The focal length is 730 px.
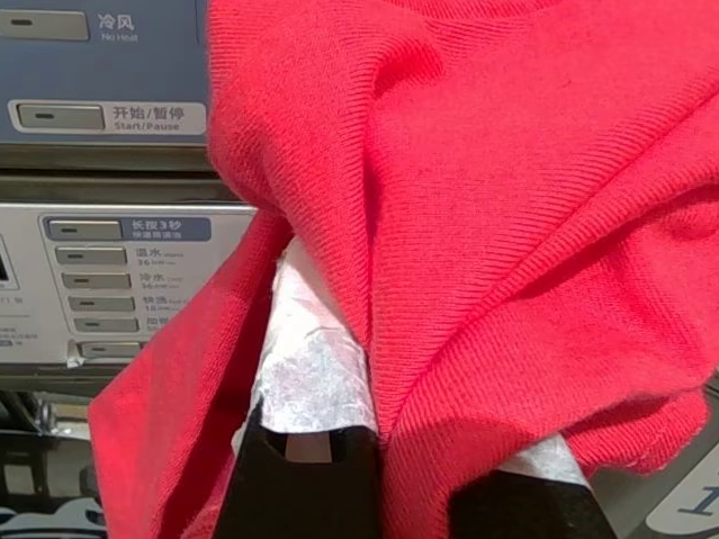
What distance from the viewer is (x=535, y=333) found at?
0.097 m

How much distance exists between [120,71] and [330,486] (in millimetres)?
181

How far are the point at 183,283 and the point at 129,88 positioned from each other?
10.1cm

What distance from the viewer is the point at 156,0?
207 millimetres

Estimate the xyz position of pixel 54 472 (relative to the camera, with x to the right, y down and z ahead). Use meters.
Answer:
(-0.207, 0.137, 0.473)

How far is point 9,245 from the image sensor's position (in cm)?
27.9

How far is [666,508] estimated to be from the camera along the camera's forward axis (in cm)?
48.0

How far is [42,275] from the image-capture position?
0.294 m

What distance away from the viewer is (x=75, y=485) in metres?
0.491

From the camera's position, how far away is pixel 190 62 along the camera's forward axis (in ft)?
0.732

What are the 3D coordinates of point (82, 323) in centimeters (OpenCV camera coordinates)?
(-12.6, 2.4, 31.9)

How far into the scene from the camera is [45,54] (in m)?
0.217

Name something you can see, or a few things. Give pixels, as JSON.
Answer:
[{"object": "red garment", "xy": [524, 149]}]
